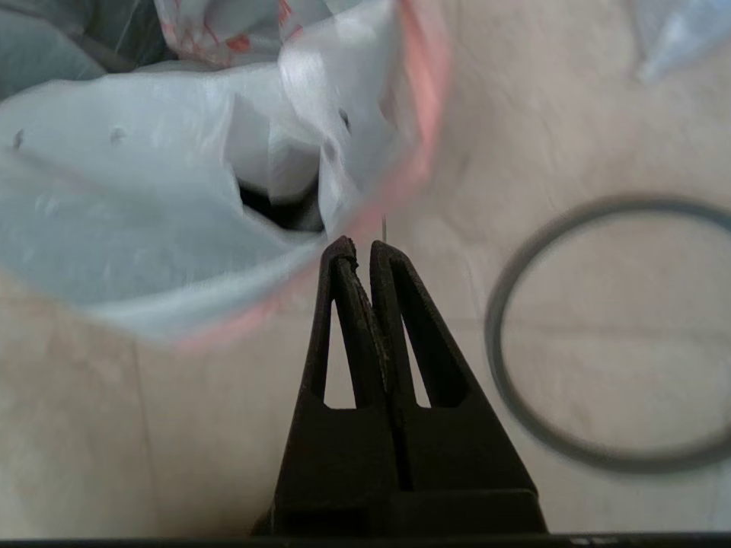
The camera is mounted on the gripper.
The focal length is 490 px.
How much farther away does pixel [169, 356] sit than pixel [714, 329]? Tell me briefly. Close to 12.3 centimetres.
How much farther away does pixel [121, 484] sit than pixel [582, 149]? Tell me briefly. Close to 19.9 centimetres.
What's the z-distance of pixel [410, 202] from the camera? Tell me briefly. I'd estimate 45.5 centimetres.
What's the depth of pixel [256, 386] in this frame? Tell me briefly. It's about 53.3 centimetres away.
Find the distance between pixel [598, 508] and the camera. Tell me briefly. About 48.7 centimetres from the camera.
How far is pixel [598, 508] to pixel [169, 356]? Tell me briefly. Straight line: 47.5 centimetres.
